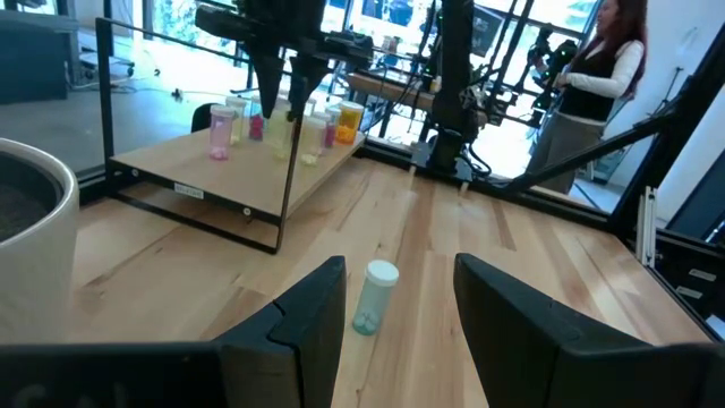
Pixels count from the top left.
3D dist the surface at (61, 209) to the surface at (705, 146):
338 cm.
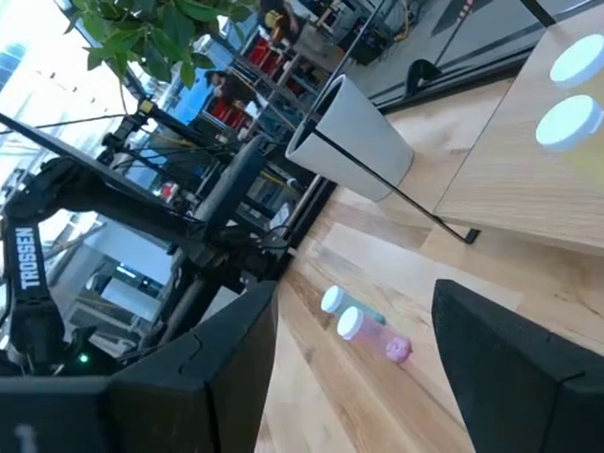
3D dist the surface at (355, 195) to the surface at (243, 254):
24 cm.
